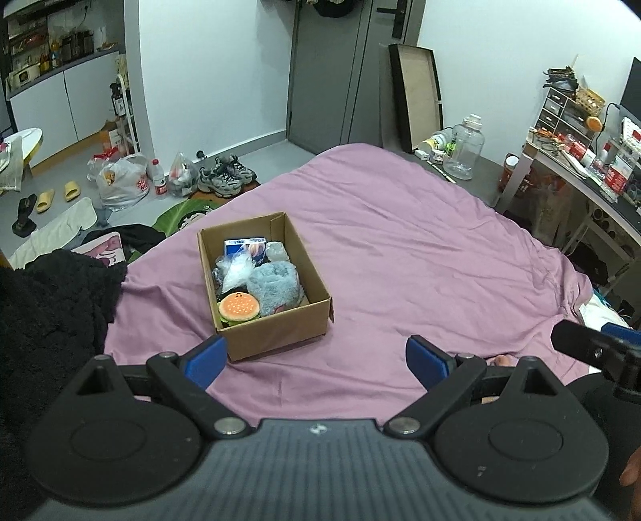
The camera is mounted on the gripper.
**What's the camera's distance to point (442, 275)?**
53.2 cm

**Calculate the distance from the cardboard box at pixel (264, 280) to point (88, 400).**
36.6 cm

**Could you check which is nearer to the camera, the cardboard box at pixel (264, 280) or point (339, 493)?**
point (339, 493)

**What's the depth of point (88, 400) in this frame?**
5.6 cm

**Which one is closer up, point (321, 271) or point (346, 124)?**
point (321, 271)

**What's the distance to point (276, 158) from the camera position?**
167.1 cm

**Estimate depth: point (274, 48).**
132.0 cm

